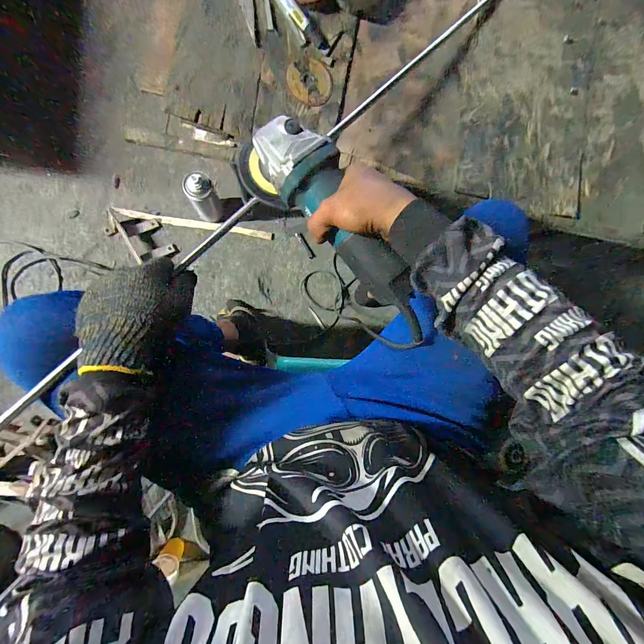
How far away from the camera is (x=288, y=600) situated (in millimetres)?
195

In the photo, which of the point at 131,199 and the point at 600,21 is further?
the point at 131,199

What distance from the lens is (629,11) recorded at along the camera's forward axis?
0.546 meters

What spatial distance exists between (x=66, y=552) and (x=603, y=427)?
41.2 cm

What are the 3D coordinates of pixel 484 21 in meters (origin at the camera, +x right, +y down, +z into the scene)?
(0.275, -0.506, 0.543)

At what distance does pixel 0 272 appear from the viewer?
2.584 feet

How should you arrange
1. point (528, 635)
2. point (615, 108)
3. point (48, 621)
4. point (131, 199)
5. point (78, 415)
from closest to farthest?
point (528, 635) → point (48, 621) → point (78, 415) → point (615, 108) → point (131, 199)

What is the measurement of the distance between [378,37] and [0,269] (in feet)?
3.183

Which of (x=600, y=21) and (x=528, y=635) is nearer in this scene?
(x=528, y=635)

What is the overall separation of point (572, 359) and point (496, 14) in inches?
25.40

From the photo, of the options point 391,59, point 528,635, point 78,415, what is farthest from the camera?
point 391,59

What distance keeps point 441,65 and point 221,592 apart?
740mm

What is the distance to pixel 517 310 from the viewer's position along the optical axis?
25.0 cm

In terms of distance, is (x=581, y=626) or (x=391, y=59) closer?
(x=581, y=626)

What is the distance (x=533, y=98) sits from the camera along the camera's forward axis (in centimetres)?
56.0

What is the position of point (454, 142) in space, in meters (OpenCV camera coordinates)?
(0.223, -0.303, 0.543)

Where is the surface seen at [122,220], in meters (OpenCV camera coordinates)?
(-0.495, -0.252, 0.799)

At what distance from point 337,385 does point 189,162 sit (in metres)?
0.729

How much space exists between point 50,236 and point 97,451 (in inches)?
30.11

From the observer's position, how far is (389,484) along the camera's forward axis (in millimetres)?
256

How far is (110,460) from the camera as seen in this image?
29.3 cm

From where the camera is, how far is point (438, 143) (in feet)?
1.774

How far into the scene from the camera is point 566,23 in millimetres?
559
